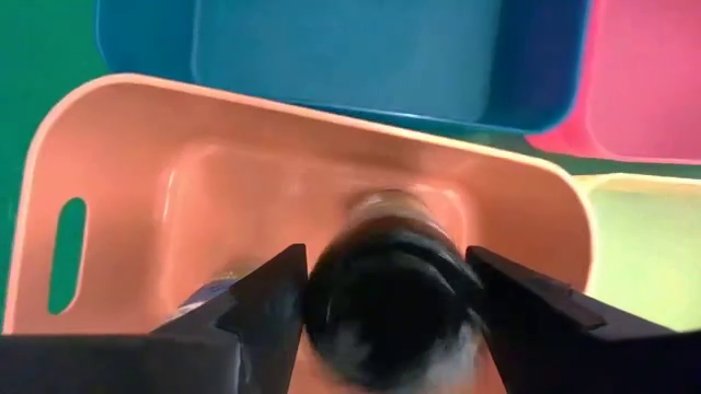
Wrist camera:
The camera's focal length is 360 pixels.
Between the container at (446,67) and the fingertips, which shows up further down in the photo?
the fingertips
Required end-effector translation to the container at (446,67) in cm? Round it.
right: 4 cm, up: 5 cm, forward: 12 cm
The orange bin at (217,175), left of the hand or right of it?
left
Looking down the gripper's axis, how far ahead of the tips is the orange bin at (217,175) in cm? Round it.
~9 cm
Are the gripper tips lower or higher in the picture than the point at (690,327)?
higher
